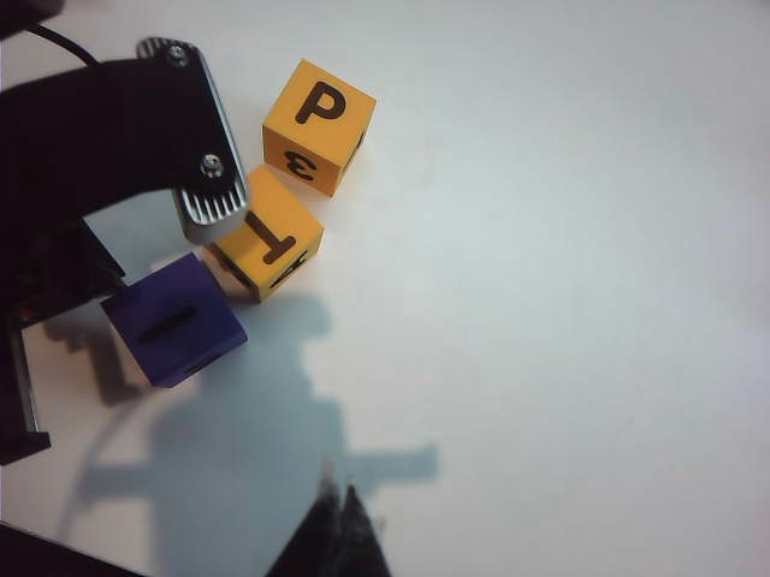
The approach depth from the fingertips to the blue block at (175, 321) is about 166 mm.
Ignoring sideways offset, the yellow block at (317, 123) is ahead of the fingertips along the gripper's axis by 259 mm.
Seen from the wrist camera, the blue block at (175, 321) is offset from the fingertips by 105 mm to the left.
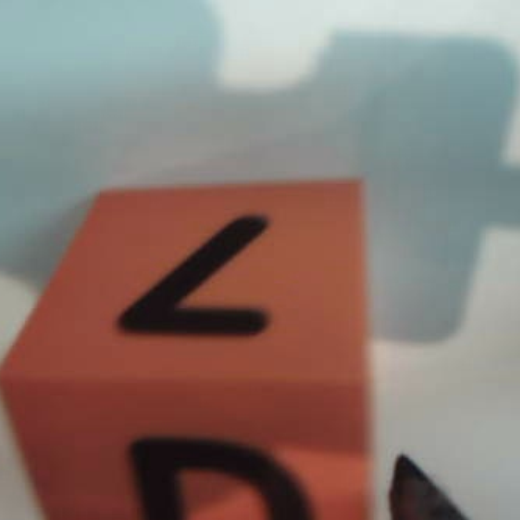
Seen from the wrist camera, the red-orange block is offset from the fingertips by 6 mm to the right.
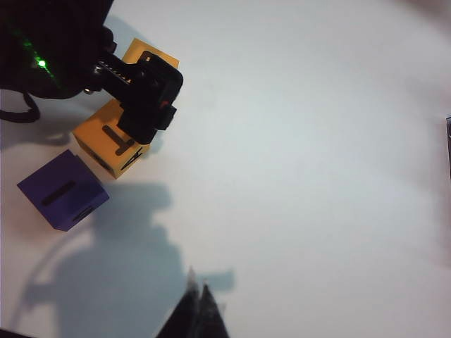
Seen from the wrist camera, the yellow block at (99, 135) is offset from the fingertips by 117 mm to the left.
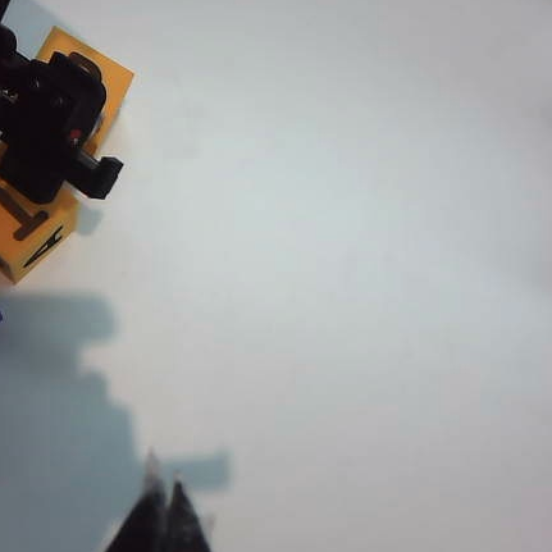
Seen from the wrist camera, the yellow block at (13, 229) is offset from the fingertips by 103 mm to the left.
